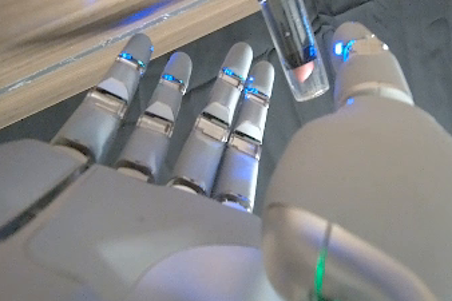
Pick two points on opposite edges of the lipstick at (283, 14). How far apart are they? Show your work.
Actual size ≈ 1.9 cm
Opposite edges: (266, 20), (304, 8)
Size in the image = sqrt((304 - 266)^2 + (20 - 8)^2) = 40 px
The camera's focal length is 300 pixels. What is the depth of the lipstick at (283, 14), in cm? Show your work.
Depth = focal length * actual size / size in the image = 300 * 1.9 / 40 = 14.2 cm
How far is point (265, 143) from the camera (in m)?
0.636
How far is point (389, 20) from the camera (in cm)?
63.2
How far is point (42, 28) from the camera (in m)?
0.133
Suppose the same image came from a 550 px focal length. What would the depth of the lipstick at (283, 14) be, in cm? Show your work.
Depth = focal length * actual size / size in the image = 550 * 1.9 / 40 = 26.1 cm
